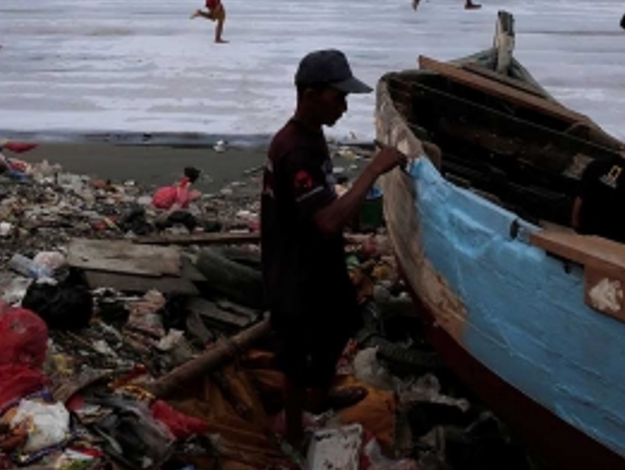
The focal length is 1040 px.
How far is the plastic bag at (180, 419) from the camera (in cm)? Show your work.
Opposite edges: (149, 404), (204, 433)
Real size ≈ 25.2 cm
Size in pixels = √((204 − 149)² + (433 − 404)²) = 62 px
Depth = focal length × real size ÷ size in pixels = 1040 × 25.2 ÷ 62 = 422.7 cm
